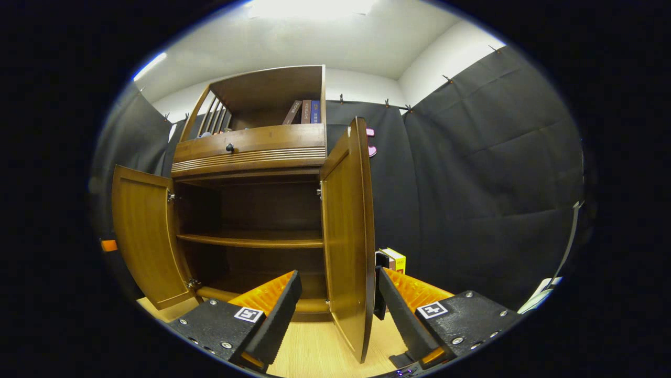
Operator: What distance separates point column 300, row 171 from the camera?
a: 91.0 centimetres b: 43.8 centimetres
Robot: b: 43.8 centimetres
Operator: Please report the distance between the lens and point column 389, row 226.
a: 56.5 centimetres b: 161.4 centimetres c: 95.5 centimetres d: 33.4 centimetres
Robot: c: 95.5 centimetres
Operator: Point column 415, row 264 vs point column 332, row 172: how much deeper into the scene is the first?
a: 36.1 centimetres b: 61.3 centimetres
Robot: b: 61.3 centimetres
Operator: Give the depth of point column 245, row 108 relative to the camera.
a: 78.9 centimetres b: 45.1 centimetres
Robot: a: 78.9 centimetres
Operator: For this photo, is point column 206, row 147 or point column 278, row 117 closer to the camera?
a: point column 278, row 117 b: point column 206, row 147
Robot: b: point column 206, row 147
